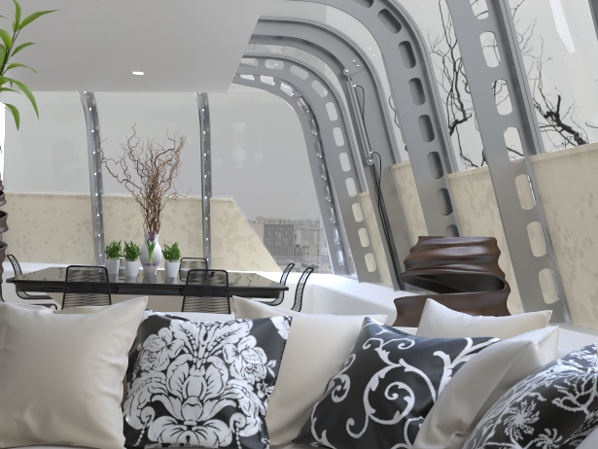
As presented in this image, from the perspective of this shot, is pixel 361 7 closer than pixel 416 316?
No

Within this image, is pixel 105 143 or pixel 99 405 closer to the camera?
pixel 99 405

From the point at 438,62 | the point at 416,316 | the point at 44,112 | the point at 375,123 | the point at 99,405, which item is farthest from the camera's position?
the point at 44,112

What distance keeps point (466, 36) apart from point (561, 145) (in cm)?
88

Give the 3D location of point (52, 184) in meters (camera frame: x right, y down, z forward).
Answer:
(-3.47, -0.57, 12.00)

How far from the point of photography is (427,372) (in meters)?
2.71

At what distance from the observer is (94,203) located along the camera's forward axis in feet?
38.6

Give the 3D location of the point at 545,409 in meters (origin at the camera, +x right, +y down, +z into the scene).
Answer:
(0.54, 0.41, 1.92)

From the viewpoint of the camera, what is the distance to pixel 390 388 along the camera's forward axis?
8.87 ft

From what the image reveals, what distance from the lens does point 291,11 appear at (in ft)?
25.8

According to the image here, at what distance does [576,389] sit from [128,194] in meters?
10.5

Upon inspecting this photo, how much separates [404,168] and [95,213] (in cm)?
546

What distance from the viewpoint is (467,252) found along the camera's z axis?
439 centimetres

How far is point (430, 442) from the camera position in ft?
7.79

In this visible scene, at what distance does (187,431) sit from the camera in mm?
2751

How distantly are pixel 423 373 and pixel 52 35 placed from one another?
5.79m

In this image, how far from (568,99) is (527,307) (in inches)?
51.0

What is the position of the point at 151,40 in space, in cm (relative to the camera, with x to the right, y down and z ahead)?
(-130, -162, 757)

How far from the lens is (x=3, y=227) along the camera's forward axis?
34.8 feet

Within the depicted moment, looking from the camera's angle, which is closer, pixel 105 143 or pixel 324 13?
pixel 324 13

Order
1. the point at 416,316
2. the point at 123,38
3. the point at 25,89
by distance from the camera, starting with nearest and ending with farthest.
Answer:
1. the point at 25,89
2. the point at 416,316
3. the point at 123,38

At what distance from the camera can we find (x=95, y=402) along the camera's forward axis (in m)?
2.75

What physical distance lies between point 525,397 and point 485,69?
362 centimetres
